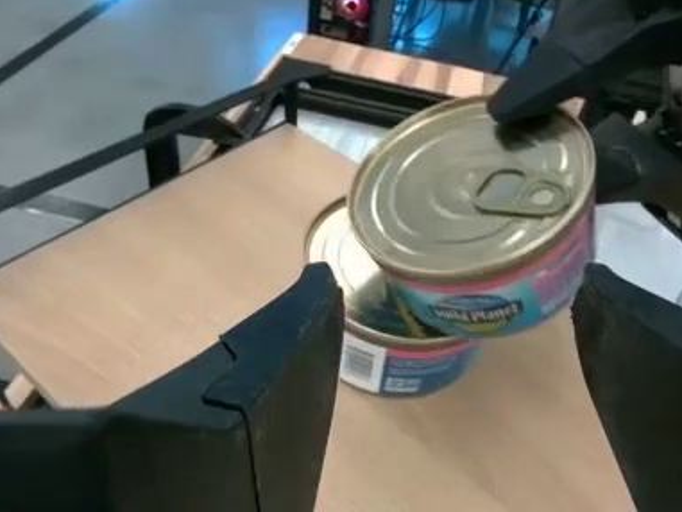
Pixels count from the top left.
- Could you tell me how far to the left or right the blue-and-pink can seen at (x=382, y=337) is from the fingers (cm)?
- 1.8 cm left
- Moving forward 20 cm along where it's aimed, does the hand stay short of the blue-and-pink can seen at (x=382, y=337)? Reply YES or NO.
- NO
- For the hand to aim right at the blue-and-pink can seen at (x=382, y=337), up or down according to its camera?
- Down
